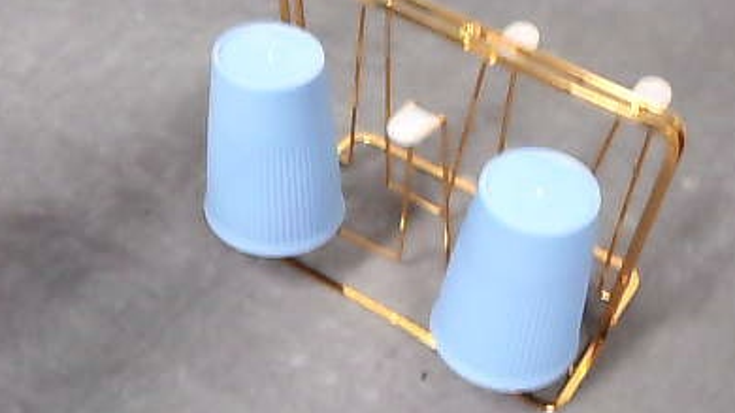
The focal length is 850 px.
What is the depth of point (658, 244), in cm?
56.6
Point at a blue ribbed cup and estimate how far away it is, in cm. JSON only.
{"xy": [274, 189], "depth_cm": 43.0}
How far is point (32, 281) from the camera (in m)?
0.51
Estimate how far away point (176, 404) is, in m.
0.47
